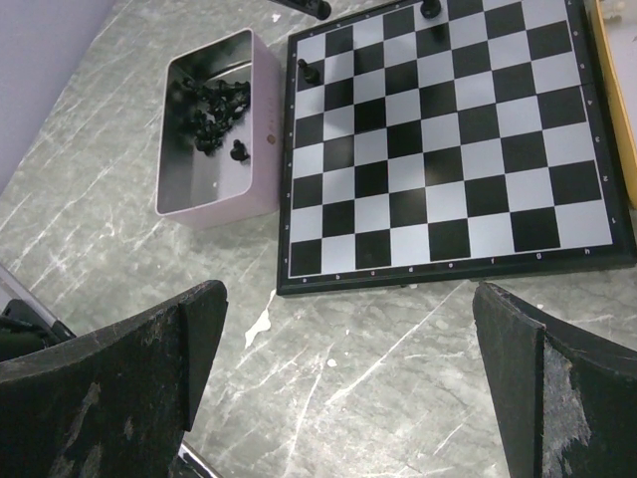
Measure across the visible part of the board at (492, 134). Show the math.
Real size ≈ 28.0 cm
Opposite edges: (284, 152), (610, 125)
Size in pixels = √((610 - 284)² + (152 - 125)²) = 327 px
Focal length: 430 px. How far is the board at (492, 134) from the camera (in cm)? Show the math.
Depth = focal length × real size / size in pixels = 430 × 28.0 / 327 = 36.8 cm
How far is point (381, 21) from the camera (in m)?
0.424
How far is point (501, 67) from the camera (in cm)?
36.2
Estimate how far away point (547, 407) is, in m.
0.088
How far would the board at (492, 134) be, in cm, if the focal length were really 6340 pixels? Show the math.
Depth = focal length × real size / size in pixels = 6340 × 28.0 / 327 = 542.9 cm
